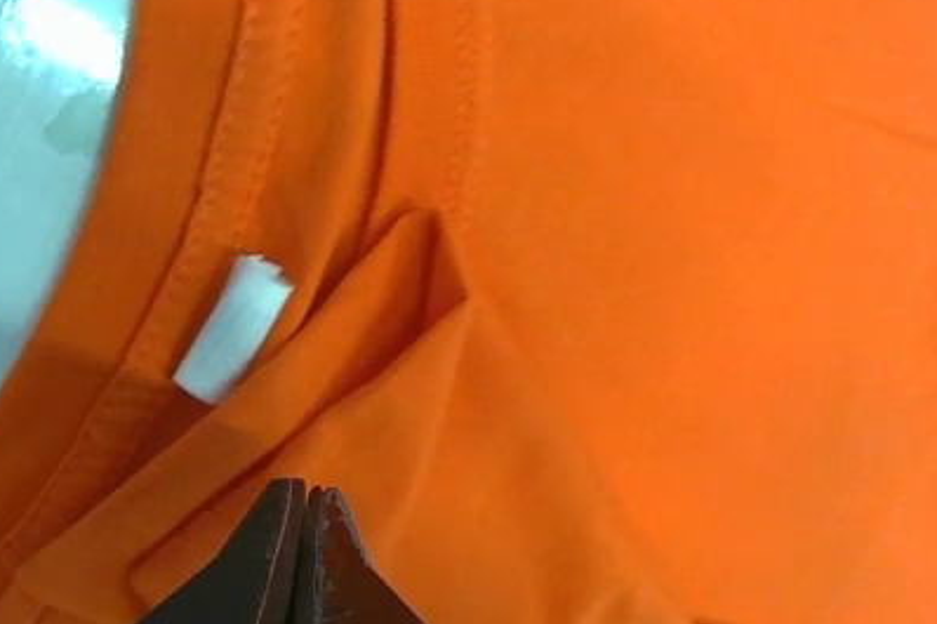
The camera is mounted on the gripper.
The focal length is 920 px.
Gust hitting the orange cloth near (648,111) on its outward-facing side: would it move left or right in the photo?
Answer: Left.
If this photo were printed across a two-page spread, which page would the orange cloth near (648,111) be on, left or right?
Answer: Right.
